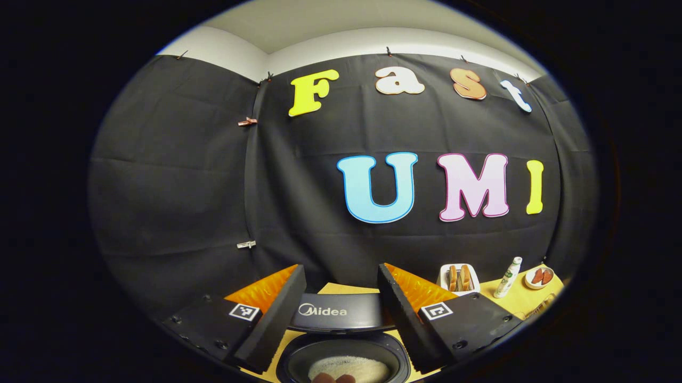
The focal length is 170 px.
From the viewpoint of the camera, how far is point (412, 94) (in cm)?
60.9

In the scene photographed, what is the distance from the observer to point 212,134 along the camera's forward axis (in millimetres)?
599

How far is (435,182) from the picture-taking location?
0.604 meters

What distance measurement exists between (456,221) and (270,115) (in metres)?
1.114

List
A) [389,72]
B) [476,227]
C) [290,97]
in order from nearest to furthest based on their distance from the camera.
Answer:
[476,227] < [389,72] < [290,97]

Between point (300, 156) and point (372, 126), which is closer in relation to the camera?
point (372, 126)

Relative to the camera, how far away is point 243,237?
0.761 m

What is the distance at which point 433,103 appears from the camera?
579 mm

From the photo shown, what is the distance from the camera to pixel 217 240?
0.607 meters

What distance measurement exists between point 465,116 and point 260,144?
3.421 feet

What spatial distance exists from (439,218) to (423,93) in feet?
2.108

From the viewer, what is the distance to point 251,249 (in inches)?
31.15

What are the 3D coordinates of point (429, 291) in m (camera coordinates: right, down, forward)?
(0.060, 0.076, 0.087)

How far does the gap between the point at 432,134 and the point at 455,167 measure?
7.19 inches

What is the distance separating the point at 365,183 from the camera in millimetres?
689

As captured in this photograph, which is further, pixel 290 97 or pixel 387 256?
pixel 290 97

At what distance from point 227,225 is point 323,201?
495 mm

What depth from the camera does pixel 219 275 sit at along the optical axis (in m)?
0.563

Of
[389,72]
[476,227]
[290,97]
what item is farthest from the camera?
[290,97]

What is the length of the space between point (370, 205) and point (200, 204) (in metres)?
0.743

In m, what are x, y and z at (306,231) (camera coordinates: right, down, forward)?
(-0.163, 0.194, 0.752)

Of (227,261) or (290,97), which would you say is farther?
(290,97)

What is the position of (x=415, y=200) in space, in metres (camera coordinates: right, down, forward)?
(0.294, 0.031, 0.630)
